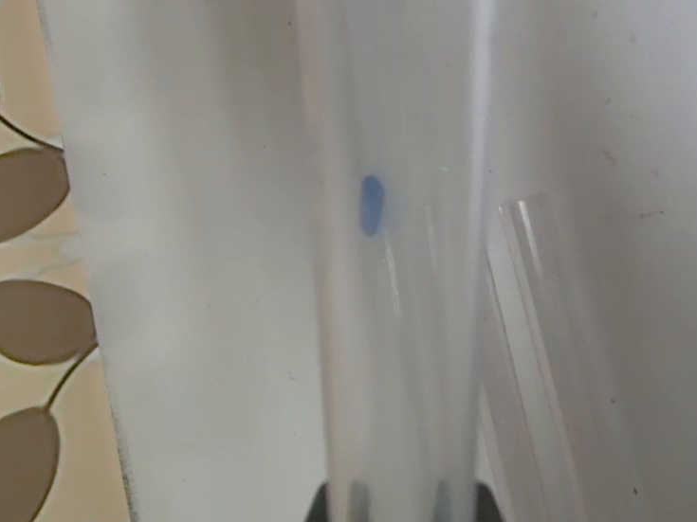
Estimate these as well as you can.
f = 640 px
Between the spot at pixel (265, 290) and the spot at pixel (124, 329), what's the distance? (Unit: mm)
228 millimeters
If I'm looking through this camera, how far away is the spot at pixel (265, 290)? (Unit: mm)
338 millimeters
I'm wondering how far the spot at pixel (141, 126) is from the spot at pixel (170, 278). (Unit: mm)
96 millimeters
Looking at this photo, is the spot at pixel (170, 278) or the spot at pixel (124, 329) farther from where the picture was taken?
the spot at pixel (124, 329)
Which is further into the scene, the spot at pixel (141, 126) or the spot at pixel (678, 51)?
the spot at pixel (141, 126)
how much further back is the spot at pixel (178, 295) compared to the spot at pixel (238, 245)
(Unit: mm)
77 millimeters
